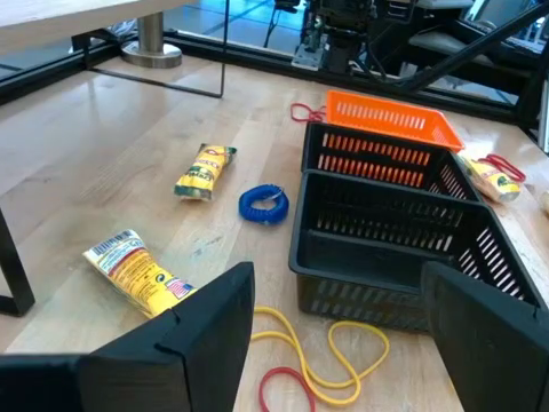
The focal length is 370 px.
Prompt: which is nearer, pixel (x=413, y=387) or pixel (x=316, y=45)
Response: pixel (x=413, y=387)

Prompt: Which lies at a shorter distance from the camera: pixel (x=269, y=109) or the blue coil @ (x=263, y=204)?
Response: the blue coil @ (x=263, y=204)

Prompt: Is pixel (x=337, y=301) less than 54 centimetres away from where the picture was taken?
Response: yes

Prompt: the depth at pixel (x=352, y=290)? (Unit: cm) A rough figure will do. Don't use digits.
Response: twenty-one centimetres

